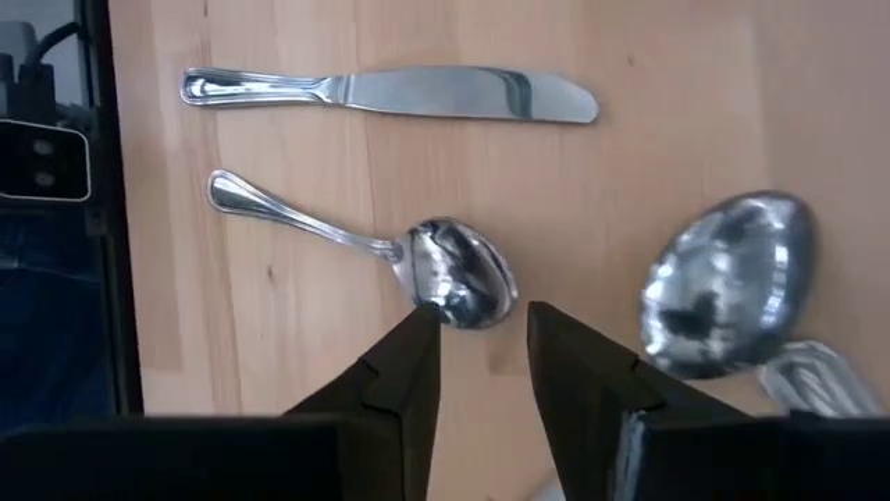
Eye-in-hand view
### If the image were rotated a full 360 degrees, which side would the handle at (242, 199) be on, left or right?
Left.

### To drag the handle toward the middle of the image, which side of it do you hold, right or left?
Right.

